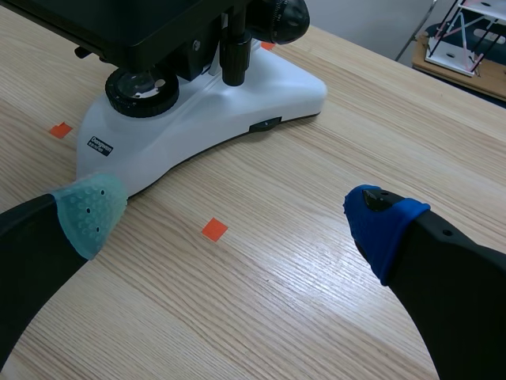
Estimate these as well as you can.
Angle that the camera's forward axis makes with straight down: 32°
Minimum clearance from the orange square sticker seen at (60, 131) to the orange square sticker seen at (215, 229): 197 mm
